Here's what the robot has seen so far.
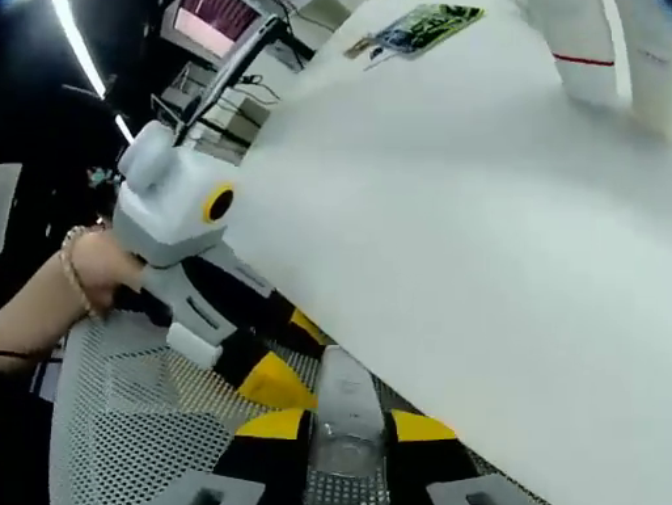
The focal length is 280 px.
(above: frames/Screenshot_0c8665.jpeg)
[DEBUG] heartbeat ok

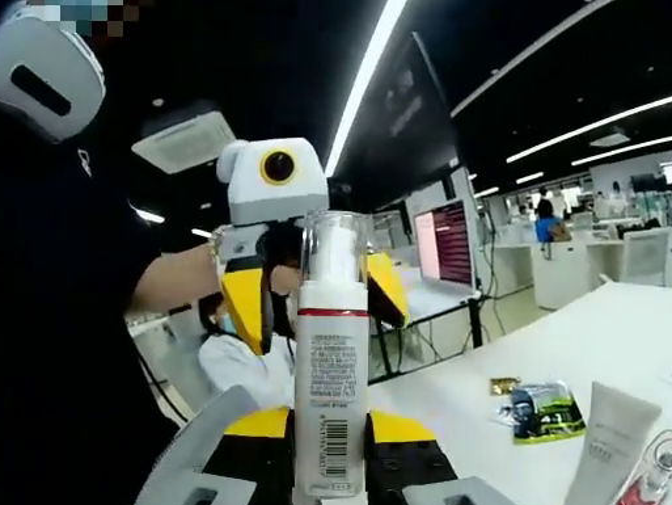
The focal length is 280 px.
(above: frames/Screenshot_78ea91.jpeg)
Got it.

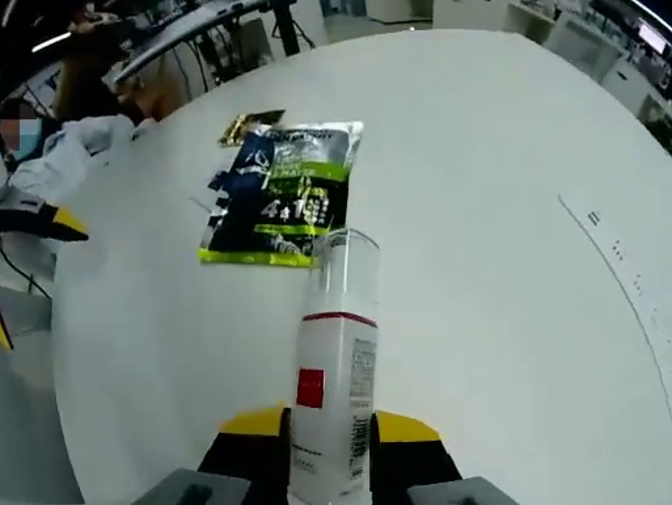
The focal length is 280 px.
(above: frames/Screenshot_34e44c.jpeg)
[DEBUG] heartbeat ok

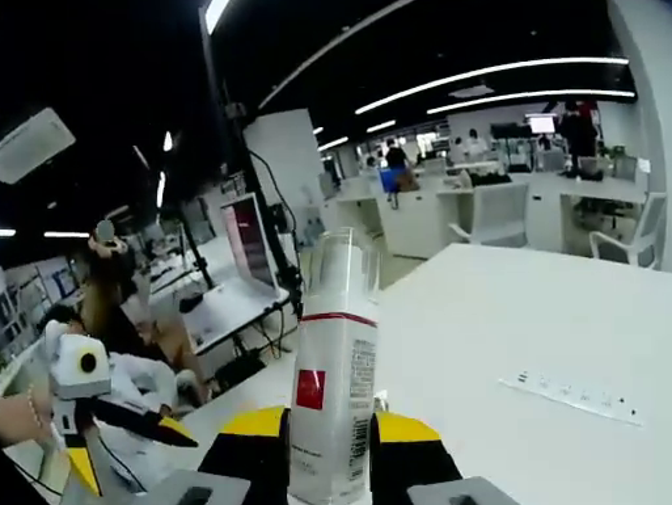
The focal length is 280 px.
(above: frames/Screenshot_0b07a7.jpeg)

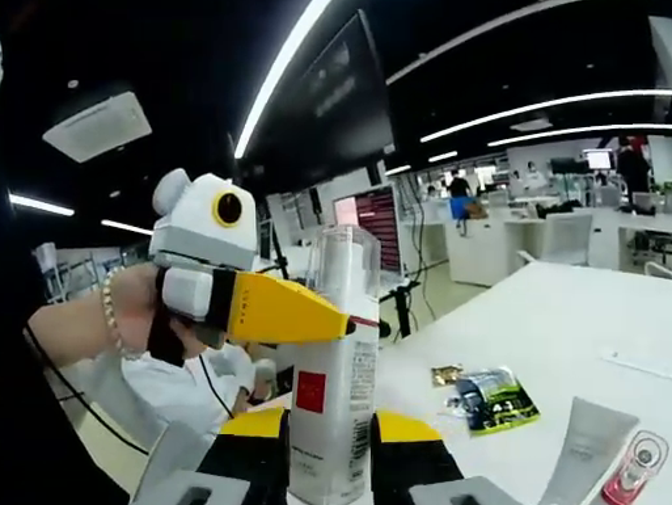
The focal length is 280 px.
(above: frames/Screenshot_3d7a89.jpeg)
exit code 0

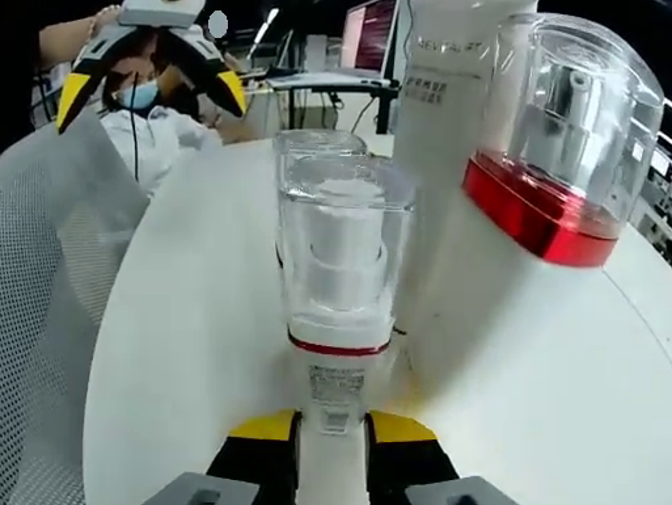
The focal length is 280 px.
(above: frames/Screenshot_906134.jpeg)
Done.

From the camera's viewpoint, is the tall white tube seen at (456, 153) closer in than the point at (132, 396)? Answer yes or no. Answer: yes
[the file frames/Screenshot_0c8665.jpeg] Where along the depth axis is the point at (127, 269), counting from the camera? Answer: 0.136m
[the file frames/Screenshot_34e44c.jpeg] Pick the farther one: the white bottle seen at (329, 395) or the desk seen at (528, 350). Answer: the desk
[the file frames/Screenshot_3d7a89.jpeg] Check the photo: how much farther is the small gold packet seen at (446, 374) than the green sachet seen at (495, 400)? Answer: 0.124m
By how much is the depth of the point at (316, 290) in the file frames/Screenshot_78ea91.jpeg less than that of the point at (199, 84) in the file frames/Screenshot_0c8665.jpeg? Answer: 3.837m
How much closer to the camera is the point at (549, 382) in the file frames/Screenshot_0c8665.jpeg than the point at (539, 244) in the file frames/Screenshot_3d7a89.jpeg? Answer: 2.054m
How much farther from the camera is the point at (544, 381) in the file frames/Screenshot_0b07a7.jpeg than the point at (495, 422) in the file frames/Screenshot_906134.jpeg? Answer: 0.209m
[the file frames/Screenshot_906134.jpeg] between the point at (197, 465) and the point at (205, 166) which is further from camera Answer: the point at (205, 166)
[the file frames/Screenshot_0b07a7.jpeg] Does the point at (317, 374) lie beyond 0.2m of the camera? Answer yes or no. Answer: no
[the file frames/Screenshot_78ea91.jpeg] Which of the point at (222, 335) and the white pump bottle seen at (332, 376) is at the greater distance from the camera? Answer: the point at (222, 335)
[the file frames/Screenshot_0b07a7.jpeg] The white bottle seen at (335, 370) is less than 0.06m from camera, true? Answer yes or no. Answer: no
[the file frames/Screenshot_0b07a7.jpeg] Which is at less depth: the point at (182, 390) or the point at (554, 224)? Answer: the point at (182, 390)
